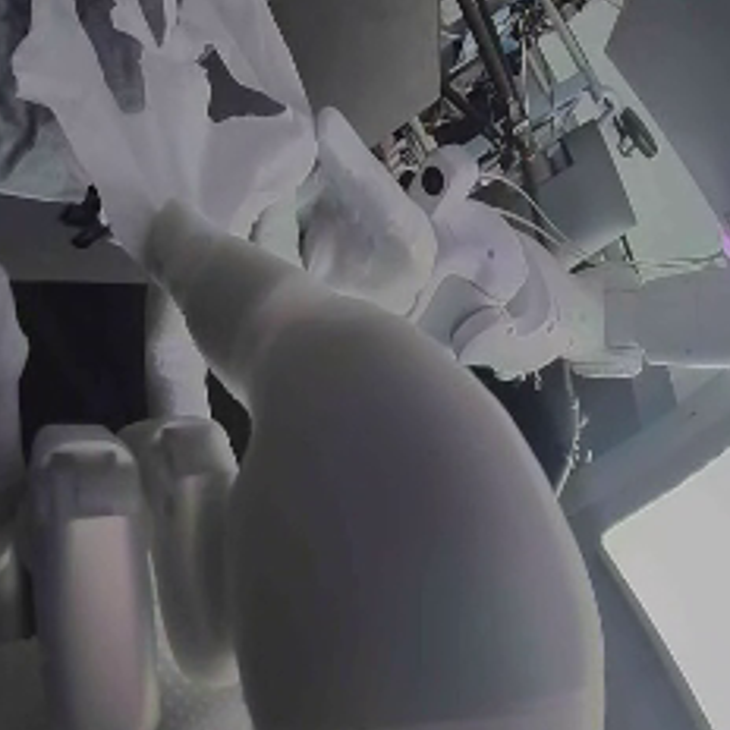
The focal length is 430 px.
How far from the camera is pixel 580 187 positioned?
125.9 cm

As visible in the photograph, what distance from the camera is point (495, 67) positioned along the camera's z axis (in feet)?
2.414

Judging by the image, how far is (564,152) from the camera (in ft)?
4.224

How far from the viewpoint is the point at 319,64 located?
1.457 ft

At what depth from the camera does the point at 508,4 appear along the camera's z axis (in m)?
1.141

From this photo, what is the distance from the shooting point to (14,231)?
33.0cm

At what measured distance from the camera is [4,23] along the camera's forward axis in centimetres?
17.1

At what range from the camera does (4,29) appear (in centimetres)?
17.4

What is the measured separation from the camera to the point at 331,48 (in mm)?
432

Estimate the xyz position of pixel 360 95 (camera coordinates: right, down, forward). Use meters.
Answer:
(0.005, -0.298, 0.554)
